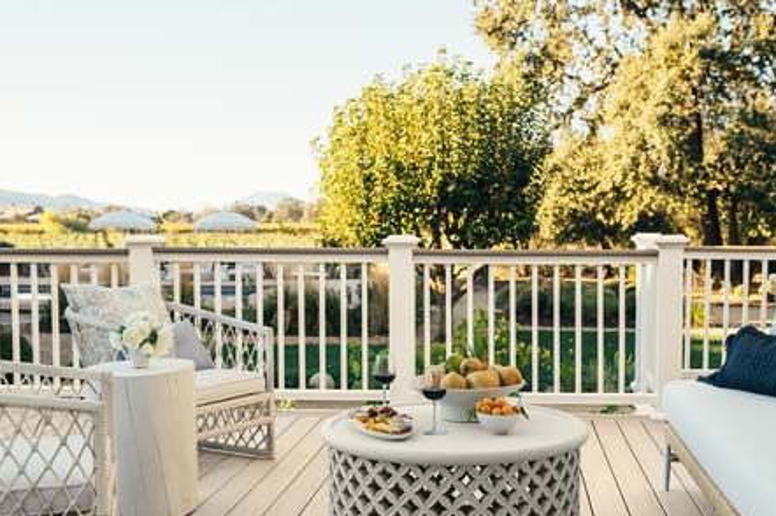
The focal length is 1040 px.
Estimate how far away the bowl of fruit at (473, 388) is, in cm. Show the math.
Edges: (414, 384), (524, 384)
Actual size ≈ 36.7 cm
Size in pixels = 524 - 414 = 110 px
Distance = focal length * actual size / size in pixels = 1040 * 36.7 / 110 = 347.0 cm
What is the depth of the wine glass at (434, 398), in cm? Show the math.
Edges: (428, 372), (435, 435)
Actual size ≈ 20.3 cm
Size in pixels = sqrt((435 - 428)^2 + (435 - 372)^2) = 63 px
Distance = focal length * actual size / size in pixels = 1040 * 20.3 / 63 = 335.1 cm
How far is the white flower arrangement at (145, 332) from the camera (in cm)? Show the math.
Edges: (109, 339), (173, 339)
Actual size ≈ 24.2 cm
Size in pixels = 173 - 109 = 64 px
Distance = focal length * actual size / size in pixels = 1040 * 24.2 / 64 = 393.2 cm
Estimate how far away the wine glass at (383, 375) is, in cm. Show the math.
Edges: (376, 355), (390, 402)
Actual size ≈ 16.2 cm
Size in pixels = sqrt((390 - 376)^2 + (402 - 355)^2) = 49 px
Distance = focal length * actual size / size in pixels = 1040 * 16.2 / 49 = 343.8 cm
